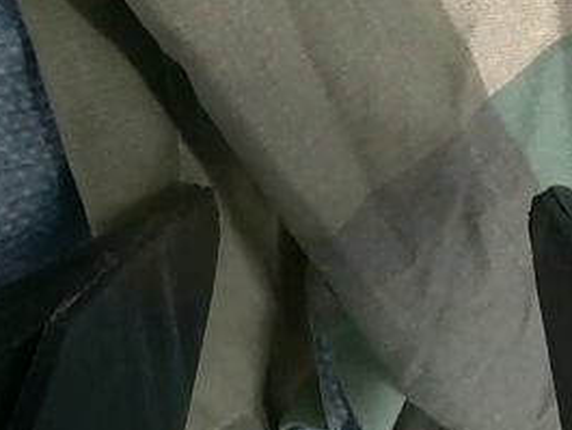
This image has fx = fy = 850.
shallower of pixel (488, 348) and pixel (393, 3):
Pixel (393, 3).
pixel (156, 210) depth (from camera):
0.14m.
d(pixel (294, 225), pixel (393, 3)):
0.04m.
depth reading for pixel (294, 225):
0.14m.
